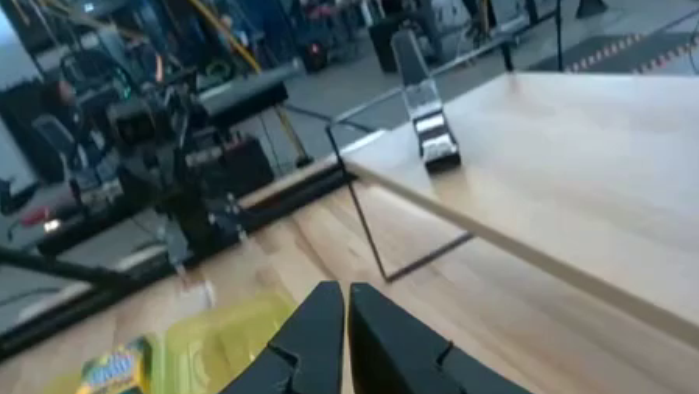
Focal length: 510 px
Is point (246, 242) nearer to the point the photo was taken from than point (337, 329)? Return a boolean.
False

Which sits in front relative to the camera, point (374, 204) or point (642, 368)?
point (642, 368)

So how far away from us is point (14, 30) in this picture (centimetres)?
405.2

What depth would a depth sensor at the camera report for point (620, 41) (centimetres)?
325.4

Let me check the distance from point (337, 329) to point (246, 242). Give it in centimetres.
70.3

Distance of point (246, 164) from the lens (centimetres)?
311.3

